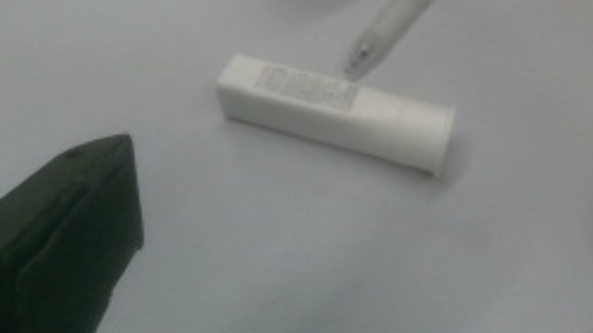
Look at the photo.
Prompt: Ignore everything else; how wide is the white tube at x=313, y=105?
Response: 2.3 cm.

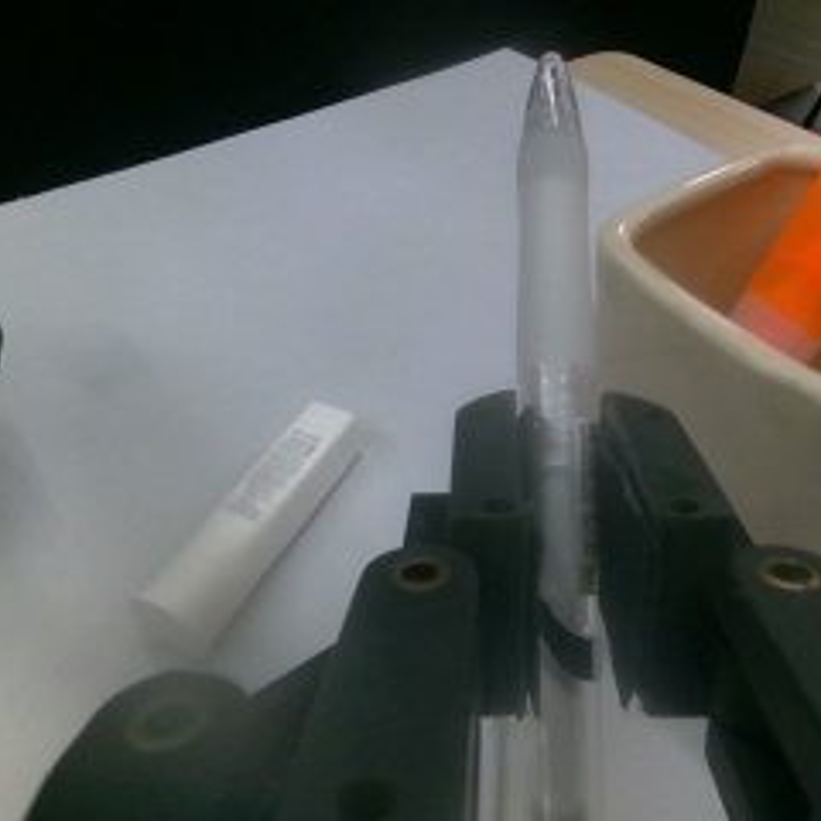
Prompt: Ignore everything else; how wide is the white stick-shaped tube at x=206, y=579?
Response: 2.3 cm.

